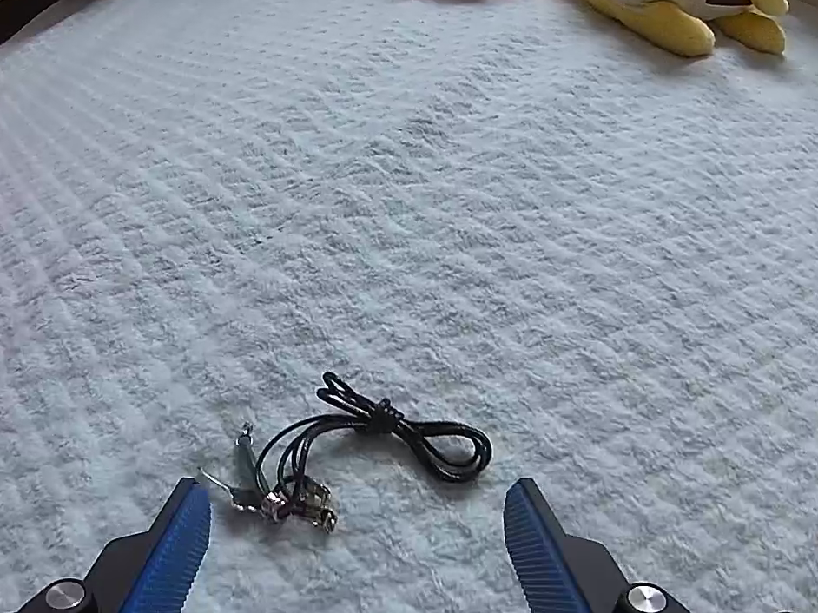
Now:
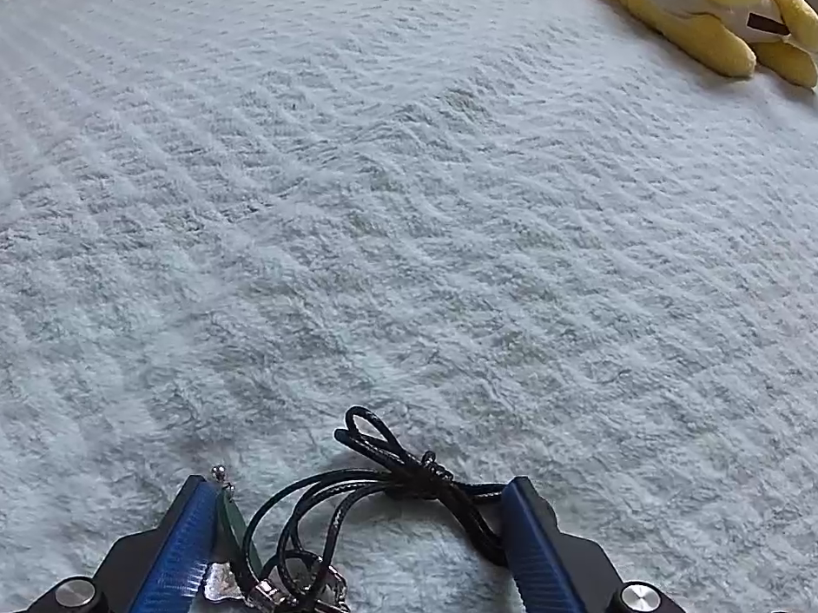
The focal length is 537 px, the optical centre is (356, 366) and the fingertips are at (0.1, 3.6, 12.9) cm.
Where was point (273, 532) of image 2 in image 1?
[277, 460]
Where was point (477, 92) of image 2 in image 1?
[435, 118]
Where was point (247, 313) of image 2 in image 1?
[255, 316]
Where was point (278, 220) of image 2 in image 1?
[275, 249]
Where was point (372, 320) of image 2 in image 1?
[348, 315]
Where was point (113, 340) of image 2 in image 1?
[162, 349]
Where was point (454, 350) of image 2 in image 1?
[407, 330]
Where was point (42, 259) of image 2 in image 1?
[102, 295]
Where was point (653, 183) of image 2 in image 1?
[591, 177]
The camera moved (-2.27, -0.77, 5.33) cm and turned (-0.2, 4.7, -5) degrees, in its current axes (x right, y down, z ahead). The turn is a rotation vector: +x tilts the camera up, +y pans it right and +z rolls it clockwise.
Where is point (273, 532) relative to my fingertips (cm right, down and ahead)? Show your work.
Match in image 1: (277, 460)
Lens distortion: small
Without the rotation = (277, 460) rotated by (0.2, -4.7, 5) degrees = (223, 450)
Disparity in y = 450 - 532 = -82 px
Pixels from centre = 450 - 366 = 84 px
Depth = (focal length * move down - pixels from centre * move ahead) / disparity = (537 * (-0.77) - 84 * 5.33) / (-82) = (-413.49 - 447.72) / (-82) = -861.21 / (-82) = 10.5 cm
Right of the camera ≈ -1.7 cm
Down from the camera ≈ 3.4 cm
From the fingertips = (right, down, depth) - fingertips = (-1.7, 3.4, 10.5) - (0.1, 3.6, 12.9) = (-1.8, -0.2, -2.4) cm
Between the fingers? yes
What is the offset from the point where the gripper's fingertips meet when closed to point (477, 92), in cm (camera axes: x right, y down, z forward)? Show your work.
Match in image 1: (435, 118)
Lens distortion: significant, but it mostly cancels in the depth
Without the rotation = (435, 118) rotated by (0.2, -4.7, 5) degrees = (412, 124)
Disparity in x = 412 - 477 = -65 px
Pixels from centre = 412 - 356 = 56 px
Depth = (focal length * move right - pixels from centre * move ahead) / disparity = (537 * (-2.27) - 56 * 5.33) / (-65) = (-1218.99 - 298.48) / (-65) = -1517.47 / (-65) = 23.3 cm
Right of the camera ≈ 5.9 cm
Down from the camera ≈ -13.3 cm
From the fingertips = (right, down, depth) - fingertips = (5.9, -13.3, 23.3) - (0.1, 3.6, 12.9) = (5.8, -16.9, 10.4) cm
Between the fingers? no
